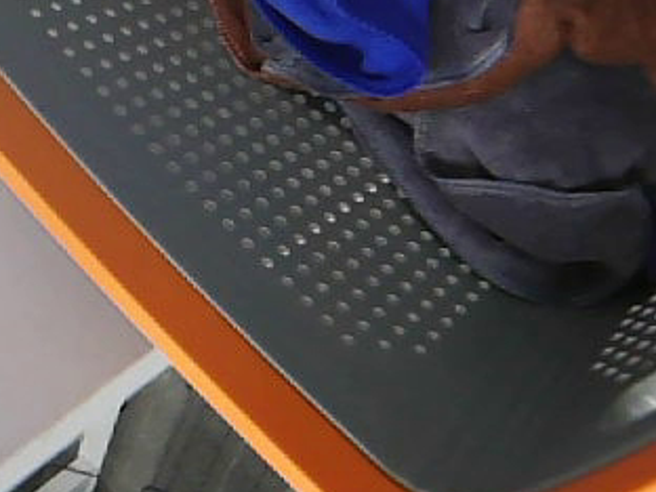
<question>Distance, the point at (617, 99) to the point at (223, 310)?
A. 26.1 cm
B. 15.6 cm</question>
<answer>B. 15.6 cm</answer>
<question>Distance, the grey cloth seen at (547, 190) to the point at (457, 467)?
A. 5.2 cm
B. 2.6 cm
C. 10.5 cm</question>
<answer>C. 10.5 cm</answer>
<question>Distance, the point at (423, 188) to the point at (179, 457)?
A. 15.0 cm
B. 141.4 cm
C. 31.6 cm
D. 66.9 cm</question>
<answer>B. 141.4 cm</answer>
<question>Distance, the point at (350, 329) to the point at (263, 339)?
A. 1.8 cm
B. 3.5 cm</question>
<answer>B. 3.5 cm</answer>
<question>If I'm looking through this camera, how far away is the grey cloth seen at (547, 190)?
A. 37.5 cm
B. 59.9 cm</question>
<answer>A. 37.5 cm</answer>
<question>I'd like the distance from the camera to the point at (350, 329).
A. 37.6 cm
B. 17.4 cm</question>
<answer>A. 37.6 cm</answer>
